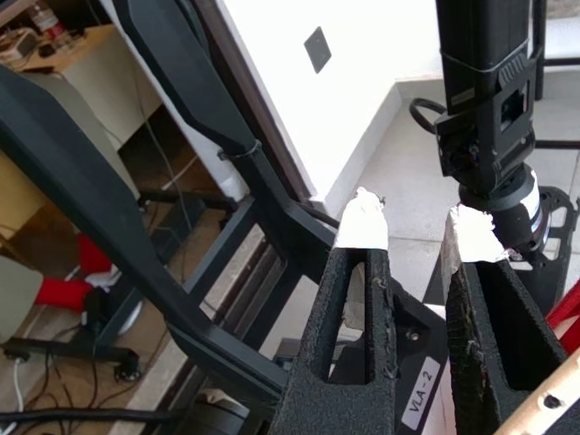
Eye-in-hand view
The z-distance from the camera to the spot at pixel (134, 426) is 4 ft.
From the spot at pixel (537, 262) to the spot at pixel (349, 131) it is 3 ft.
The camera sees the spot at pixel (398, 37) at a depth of 6 ft.
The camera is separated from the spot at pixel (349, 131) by 5 ft.
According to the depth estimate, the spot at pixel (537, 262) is 2 ft from the camera.
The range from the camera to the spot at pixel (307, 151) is 5 ft.
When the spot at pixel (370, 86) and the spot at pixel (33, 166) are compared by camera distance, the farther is the spot at pixel (370, 86).
